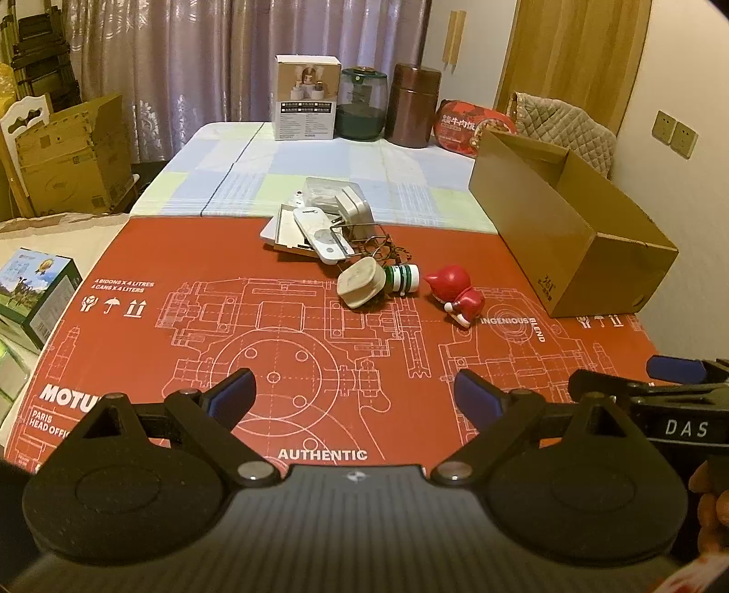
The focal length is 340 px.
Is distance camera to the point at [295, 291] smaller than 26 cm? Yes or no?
no
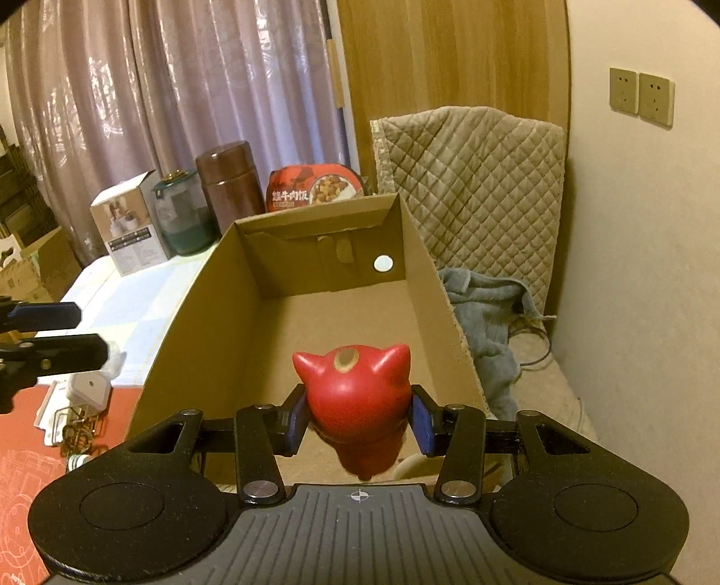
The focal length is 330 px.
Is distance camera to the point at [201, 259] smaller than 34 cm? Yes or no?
no
